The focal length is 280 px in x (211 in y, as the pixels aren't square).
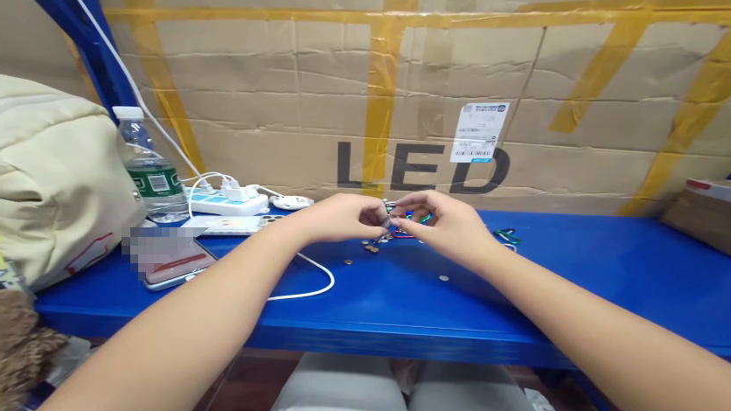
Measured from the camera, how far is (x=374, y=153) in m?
0.549

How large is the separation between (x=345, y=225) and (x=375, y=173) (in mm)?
297

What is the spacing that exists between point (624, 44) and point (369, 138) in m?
0.393

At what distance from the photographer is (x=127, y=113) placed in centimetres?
38.0

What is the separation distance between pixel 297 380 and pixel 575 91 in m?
0.751

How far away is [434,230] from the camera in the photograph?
29.2 cm

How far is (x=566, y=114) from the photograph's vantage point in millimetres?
499

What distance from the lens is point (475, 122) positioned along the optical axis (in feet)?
1.680

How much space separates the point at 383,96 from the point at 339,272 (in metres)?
0.392

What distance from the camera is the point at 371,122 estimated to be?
51.9 cm

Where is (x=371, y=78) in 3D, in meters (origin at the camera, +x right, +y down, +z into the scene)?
(0.008, -0.271, 0.479)

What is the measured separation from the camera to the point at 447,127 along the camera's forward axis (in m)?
0.520

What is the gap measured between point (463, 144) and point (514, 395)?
1.833 ft

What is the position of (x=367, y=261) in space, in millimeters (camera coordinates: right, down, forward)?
(3, 97, 353)

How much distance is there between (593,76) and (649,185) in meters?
0.308

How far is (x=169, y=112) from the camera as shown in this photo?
0.504 m

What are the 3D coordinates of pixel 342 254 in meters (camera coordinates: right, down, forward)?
(-0.032, 0.089, 0.368)

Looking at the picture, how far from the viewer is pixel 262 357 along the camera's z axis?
0.835 metres
